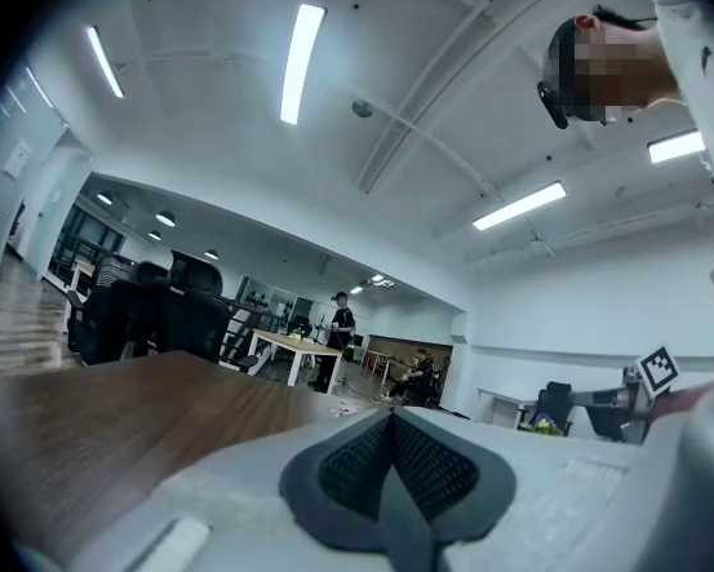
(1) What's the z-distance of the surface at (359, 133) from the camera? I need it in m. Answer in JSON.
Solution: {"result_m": 2.307}
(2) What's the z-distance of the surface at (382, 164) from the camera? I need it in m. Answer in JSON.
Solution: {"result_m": 2.502}
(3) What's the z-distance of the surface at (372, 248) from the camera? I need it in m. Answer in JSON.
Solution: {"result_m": 3.042}
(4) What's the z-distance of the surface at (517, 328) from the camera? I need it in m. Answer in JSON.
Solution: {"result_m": 2.420}
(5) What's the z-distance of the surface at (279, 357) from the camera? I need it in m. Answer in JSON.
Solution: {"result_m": 4.487}
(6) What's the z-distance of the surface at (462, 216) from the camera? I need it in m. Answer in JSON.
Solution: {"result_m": 2.791}
